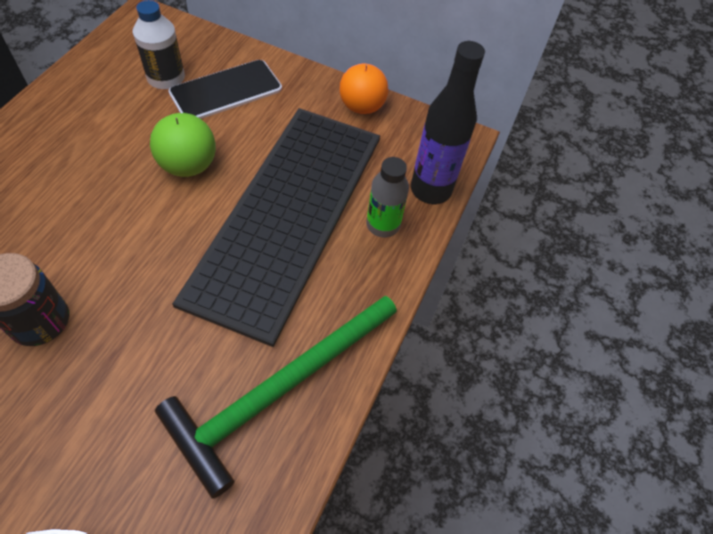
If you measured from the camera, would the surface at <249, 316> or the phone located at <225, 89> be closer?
The surface at <249, 316>
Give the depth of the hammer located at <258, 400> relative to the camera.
61.3 centimeters
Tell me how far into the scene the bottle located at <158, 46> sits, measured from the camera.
81.4 centimeters
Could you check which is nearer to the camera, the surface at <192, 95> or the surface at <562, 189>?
The surface at <192, 95>
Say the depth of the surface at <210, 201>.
77.4 centimeters
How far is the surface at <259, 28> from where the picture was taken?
111.6 centimeters
